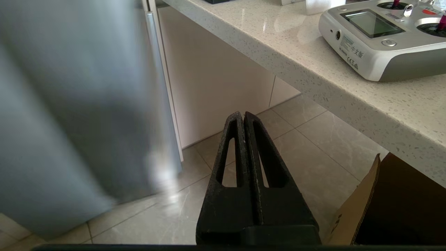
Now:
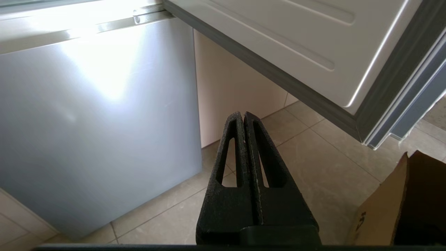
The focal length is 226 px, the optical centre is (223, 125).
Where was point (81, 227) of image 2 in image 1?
[55, 226]
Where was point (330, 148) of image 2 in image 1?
[314, 149]
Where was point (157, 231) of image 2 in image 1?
[133, 231]
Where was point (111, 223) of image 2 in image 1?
[87, 222]
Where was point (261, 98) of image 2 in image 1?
[243, 98]
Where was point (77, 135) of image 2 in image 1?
[40, 136]
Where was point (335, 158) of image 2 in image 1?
[318, 159]
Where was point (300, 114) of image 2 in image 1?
[286, 115]
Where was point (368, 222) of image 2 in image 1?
[341, 225]
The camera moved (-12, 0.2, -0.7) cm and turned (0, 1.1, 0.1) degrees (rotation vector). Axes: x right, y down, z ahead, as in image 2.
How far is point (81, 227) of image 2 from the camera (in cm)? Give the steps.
Same point in image 1: (55, 226)
Lens distortion: small
Without the rotation = (55, 226) rotated by (0, -1.1, -0.1) degrees = (48, 228)
Disparity in x = 48 - 81 = -33 px
Pixels from centre = 48 - 223 = -175 px
Depth = (focal length × move right - pixels from centre × move ahead) / disparity = (226 × (-12) - (-175) × (-0.7)) / (-33) = (-2712 - 122.5) / (-33) = -2834.5 / (-33) = 85.9 cm
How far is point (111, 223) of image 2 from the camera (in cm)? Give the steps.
Same point in image 1: (87, 222)
Lens distortion: small
Without the rotation = (87, 222) rotated by (0, -1.1, -0.1) degrees = (81, 223)
Disparity in x = 81 - 111 = -30 px
Pixels from centre = 81 - 223 = -142 px
Depth = (focal length × move right - pixels from centre × move ahead) / disparity = (226 × (-12) - (-142) × (-0.7)) / (-30) = (-2712 - 99.4) / (-30) = -2811.4 / (-30) = 93.7 cm
